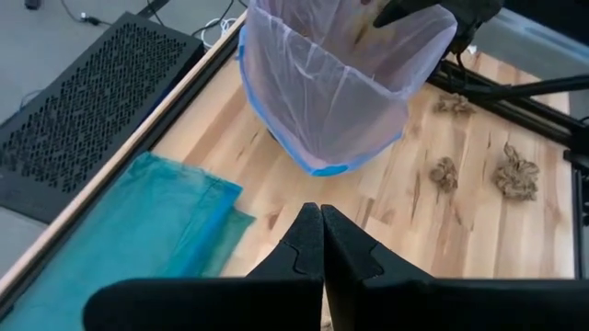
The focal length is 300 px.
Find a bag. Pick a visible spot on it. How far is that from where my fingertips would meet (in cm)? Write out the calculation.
Where the fingertips would meet: at (324, 220), depth ~ 11.0 cm
Bag: at (334, 72), depth ~ 30.9 cm
Ahead = object depth - fingertip depth = 30.9 - 11.0 = 19.9 cm
Right of the fingertips ~ 2.9 cm
Down from the fingertips ~ -11.9 cm
Straight-line distance = sqrt(ahead**2 + right**2 + down**2) = sqrt(19.9**2 + 2.9**2 + (-11.9)**2) = 23.4 cm
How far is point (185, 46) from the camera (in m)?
0.85
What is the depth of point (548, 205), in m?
0.57
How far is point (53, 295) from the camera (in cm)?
35.0
